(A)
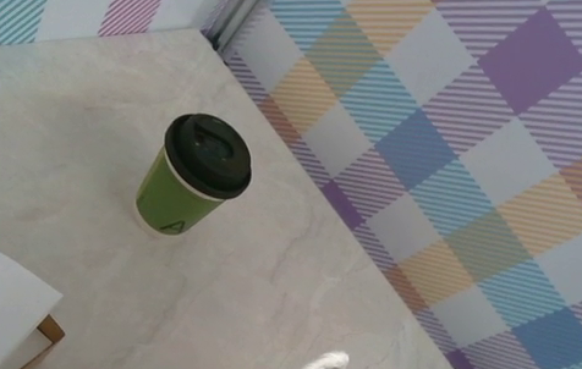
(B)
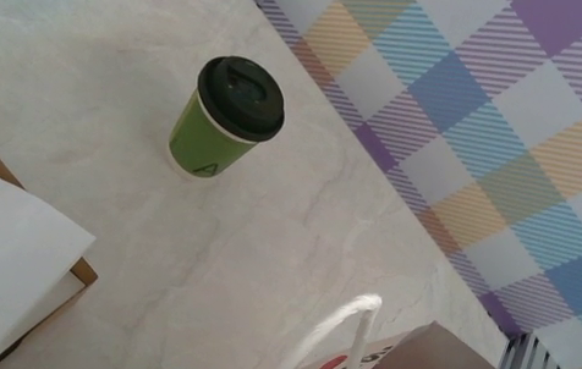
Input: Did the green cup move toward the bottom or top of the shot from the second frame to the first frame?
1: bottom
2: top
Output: 1
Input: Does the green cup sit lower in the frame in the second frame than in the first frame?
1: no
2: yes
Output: 1
